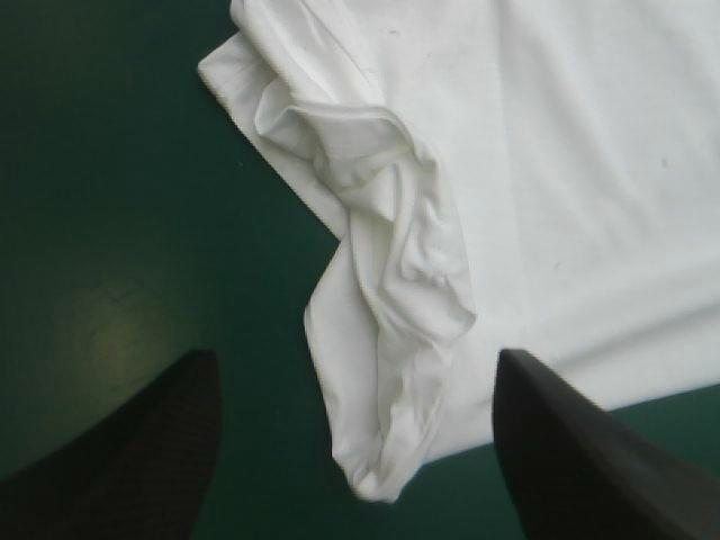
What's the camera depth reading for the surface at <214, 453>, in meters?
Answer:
0.115 m
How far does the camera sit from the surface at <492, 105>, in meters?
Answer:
0.280 m
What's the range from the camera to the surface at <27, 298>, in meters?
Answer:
0.287 m
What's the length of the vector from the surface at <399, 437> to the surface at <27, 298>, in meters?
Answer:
0.201 m
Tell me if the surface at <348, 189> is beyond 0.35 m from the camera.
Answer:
No
